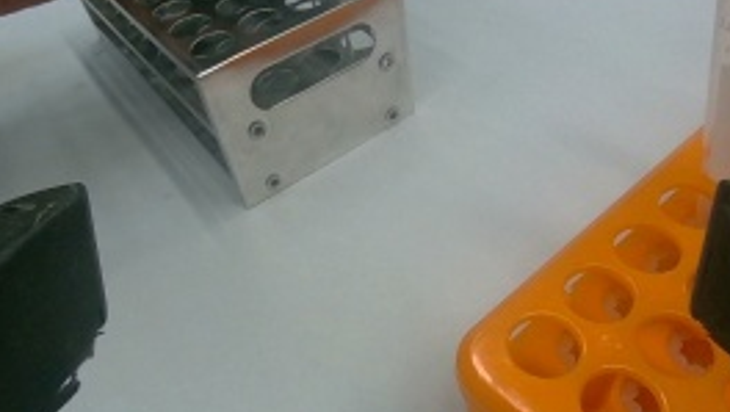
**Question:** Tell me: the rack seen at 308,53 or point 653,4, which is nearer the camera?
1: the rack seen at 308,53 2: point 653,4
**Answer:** 1

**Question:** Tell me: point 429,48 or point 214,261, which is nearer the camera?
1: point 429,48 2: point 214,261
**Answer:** 2

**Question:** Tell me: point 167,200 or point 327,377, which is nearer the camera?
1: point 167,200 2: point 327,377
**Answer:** 2

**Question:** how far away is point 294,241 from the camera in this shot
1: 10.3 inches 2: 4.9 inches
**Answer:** 1

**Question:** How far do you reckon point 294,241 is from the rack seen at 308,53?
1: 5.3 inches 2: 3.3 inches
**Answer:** 2

